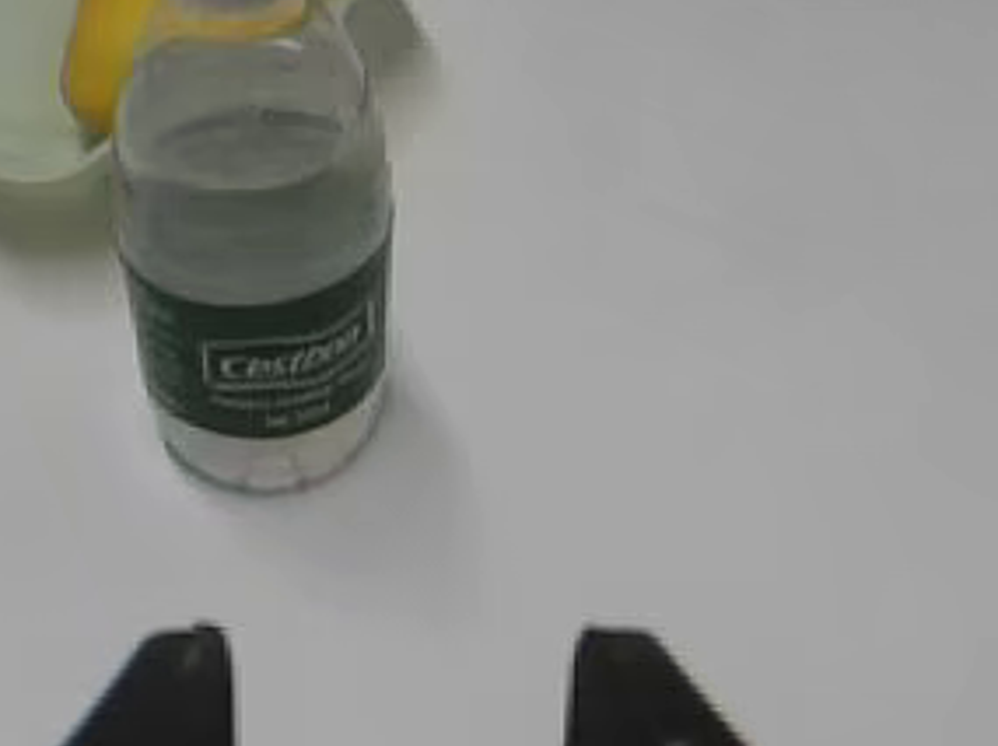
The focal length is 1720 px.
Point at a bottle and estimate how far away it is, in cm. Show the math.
Pixel: (253, 155)
Edges: (117, 169), (386, 169)
Size in the image = 386 - 117 = 269 px
Actual size ≈ 5.8 cm
Depth = focal length · actual size / size in the image = 1720 · 5.8 / 269 = 37.1 cm
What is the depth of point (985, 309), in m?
0.481
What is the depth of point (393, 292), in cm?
48.3
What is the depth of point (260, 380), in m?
0.398
